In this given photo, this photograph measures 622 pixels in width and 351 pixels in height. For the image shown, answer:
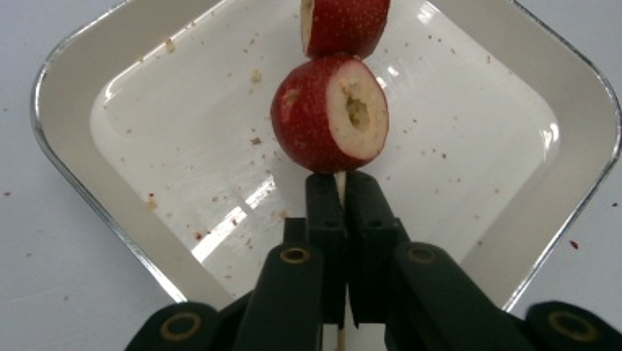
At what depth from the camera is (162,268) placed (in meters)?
0.092

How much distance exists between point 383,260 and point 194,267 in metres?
0.060

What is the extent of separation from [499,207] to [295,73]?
88 millimetres

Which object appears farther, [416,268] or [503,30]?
[503,30]

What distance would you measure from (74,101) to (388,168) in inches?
4.20

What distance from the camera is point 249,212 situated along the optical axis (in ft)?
0.376

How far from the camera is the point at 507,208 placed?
0.411 feet

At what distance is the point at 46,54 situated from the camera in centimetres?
12.6

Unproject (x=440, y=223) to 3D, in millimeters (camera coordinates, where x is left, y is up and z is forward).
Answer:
(-44, -16, 121)

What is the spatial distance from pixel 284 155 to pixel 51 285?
0.083 metres

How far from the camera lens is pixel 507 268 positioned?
0.111m

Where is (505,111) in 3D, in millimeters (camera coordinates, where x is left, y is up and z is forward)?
(-74, 24, 136)

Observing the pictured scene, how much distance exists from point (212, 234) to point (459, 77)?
109mm

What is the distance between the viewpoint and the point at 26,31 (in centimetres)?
12.7

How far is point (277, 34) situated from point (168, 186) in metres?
0.069

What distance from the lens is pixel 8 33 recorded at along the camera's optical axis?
0.126m

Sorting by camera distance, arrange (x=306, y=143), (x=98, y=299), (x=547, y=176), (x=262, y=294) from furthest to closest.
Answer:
1. (x=547, y=176)
2. (x=98, y=299)
3. (x=306, y=143)
4. (x=262, y=294)

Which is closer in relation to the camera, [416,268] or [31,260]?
[416,268]

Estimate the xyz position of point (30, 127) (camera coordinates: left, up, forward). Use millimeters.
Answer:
(96, 16, 118)

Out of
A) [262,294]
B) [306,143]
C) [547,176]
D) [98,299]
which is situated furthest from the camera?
[547,176]

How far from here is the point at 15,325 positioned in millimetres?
101

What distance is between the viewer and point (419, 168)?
125mm
